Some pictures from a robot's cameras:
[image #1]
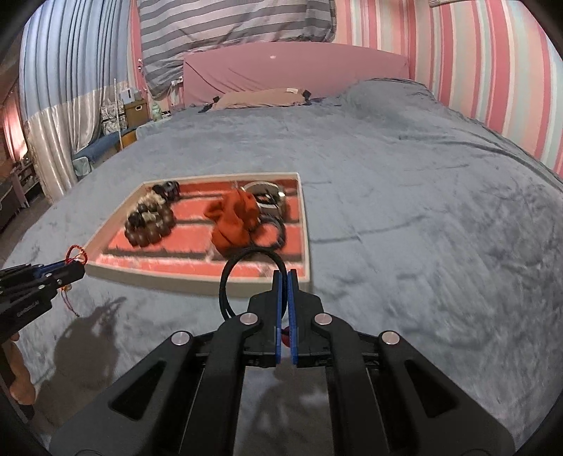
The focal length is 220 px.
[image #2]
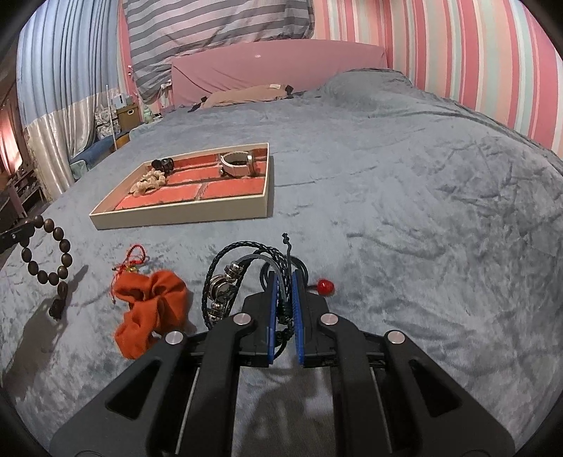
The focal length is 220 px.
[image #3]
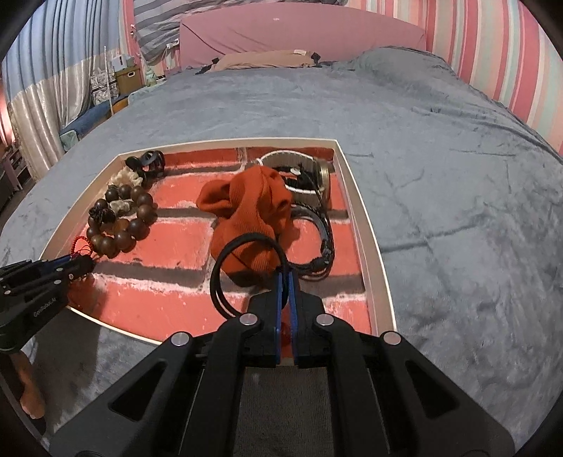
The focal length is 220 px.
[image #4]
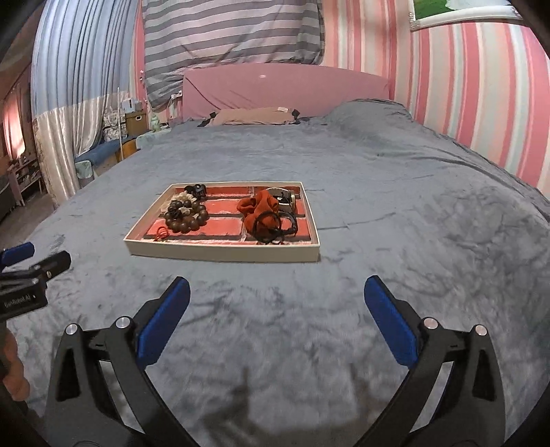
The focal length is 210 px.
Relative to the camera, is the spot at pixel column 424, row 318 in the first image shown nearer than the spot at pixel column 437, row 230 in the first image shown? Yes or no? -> Yes.
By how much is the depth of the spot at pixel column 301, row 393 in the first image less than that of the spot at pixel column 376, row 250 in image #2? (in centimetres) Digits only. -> 9.0
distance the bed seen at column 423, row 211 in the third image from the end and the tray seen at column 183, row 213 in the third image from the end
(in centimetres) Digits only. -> 34.2
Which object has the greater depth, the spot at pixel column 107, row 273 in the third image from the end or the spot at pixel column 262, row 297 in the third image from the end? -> spot at pixel column 107, row 273 in the third image from the end
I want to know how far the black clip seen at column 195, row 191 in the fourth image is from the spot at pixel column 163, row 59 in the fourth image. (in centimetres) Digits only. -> 199.8
